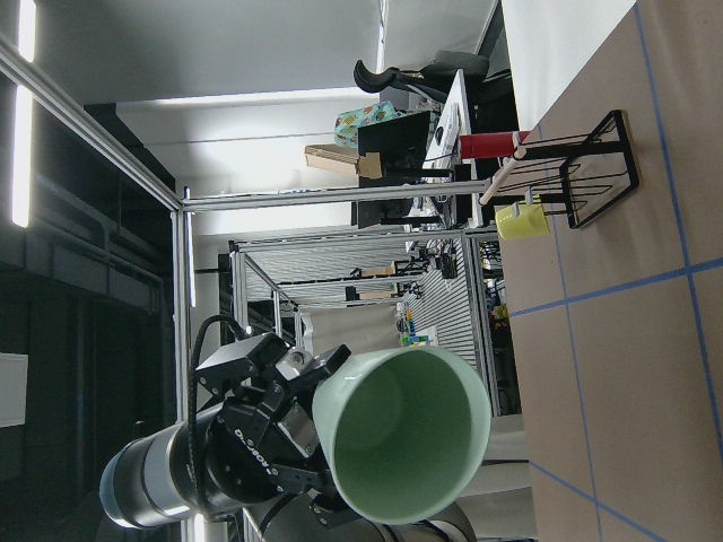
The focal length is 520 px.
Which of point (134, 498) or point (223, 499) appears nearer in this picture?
point (223, 499)

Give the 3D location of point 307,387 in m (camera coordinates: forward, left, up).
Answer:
(0.301, 0.031, -0.069)

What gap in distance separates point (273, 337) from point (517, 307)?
117.3 cm

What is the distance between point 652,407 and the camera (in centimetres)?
80.2

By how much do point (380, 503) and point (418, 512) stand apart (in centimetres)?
2.1

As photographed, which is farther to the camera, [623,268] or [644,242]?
[623,268]

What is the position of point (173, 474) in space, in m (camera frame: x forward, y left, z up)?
(0.371, 0.134, -0.147)

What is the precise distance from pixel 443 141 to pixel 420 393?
2451 mm

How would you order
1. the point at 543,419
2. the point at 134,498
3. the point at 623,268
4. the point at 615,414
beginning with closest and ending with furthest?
the point at 134,498 → the point at 623,268 → the point at 615,414 → the point at 543,419

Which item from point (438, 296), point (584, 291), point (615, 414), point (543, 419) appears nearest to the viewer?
point (615, 414)

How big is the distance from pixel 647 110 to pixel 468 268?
4.502ft

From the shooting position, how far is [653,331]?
0.782 metres

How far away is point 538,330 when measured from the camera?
1258 mm

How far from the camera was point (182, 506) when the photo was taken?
1.237 feet

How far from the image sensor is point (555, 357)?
1.167m

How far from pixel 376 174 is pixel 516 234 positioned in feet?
4.980

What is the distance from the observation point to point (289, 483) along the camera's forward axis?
328 mm

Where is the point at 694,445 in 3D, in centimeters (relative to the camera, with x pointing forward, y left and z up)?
(70.8, -45.4, -24.1)

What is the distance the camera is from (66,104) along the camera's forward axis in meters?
0.883

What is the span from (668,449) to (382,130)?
5.645 ft

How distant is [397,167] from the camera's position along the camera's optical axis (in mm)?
2415

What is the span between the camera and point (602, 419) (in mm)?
964

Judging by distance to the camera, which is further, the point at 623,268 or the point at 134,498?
the point at 623,268
